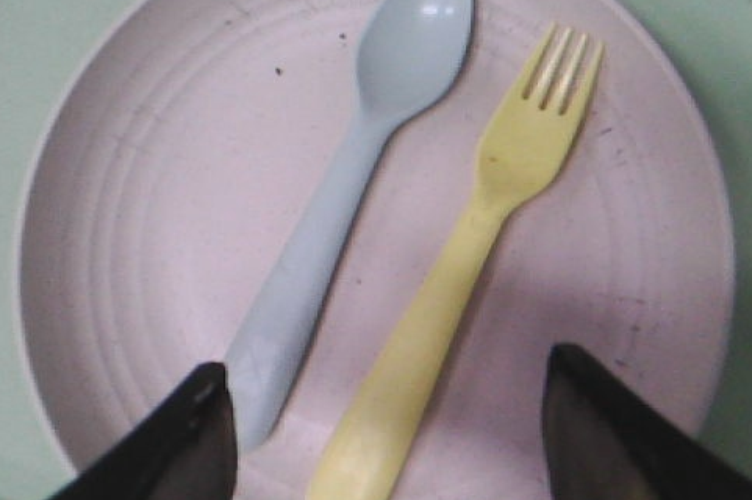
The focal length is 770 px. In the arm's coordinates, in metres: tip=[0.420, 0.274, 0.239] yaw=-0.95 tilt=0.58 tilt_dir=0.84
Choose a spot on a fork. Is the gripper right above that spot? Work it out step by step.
Fork: pixel (447, 314)
Spot straight below the gripper: (452, 388)
Offset right in the picture ≈ 0.000 m
Offset up in the picture ≈ 0.021 m
Picture right, in the arm's axes = (cos(yaw), sin(yaw)) = (cos(-0.95), sin(-0.95)) = (0.582, -0.813)
Picture up, in the arm's axes = (-sin(yaw), cos(yaw)) = (0.813, 0.582)
Move = offset right × picture right + offset up × picture up = 0.000 × (0.582, -0.813) + 0.021 × (0.813, 0.582) = (0.017, 0.012) m
New position = tip + move = (0.420, 0.274) + (0.017, 0.012) = (0.437, 0.286) m
Distance to move = √(0.017² + 0.012²) = 0.021 m
Lined up (within 0.02 m)? 0.021 ≥ 0.02, so no
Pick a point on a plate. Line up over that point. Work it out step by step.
Plate: pixel (136, 236)
Spot straight below the gripper: (452, 388)
Offset right in the picture ≈ -0.093 m
Offset up in the picture ≈ 0.047 m
Picture right, in the arm's axes = (cos(yaw), sin(yaw)) = (cos(-0.95), sin(-0.95)) = (0.582, -0.813)
Picture up, in the arm's axes = (-sin(yaw), cos(yaw)) = (0.813, 0.582)
Move = offset right × picture right + offset up × picture up = -0.093 × (0.582, -0.813) + 0.047 × (0.813, 0.582) = (-0.016, 0.103) m
New position = tip + move = (0.420, 0.274) + (-0.016, 0.103) = (0.404, 0.377) m
Distance to move = √((-0.016)² + 0.103²) = 0.104 m
Lined up already (within 0.02 m)? 0.104 ≥ 0.02, so no
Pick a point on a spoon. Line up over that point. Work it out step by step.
Spoon: pixel (340, 203)
Spot straight below the gripper: (452, 388)
Offset right in the picture ≈ -0.030 m
Offset up in the picture ≈ 0.054 m
Picture right, in the arm's axes = (cos(yaw), sin(yaw)) = (cos(-0.95), sin(-0.95)) = (0.582, -0.813)
Picture up, in the arm's axes = (-sin(yaw), cos(yaw)) = (0.813, 0.582)
Move = offset right × picture right + offset up × picture up = -0.030 × (0.582, -0.813) + 0.054 × (0.813, 0.582) = (0.026, 0.056) m
New position = tip + move = (0.420, 0.274) + (0.026, 0.056) = (0.446, 0.330) m
Distance to move = √(0.026² + 0.056²) = 0.062 m
Lined up already (within 0.02 m)? 0.062 ≥ 0.02, so no
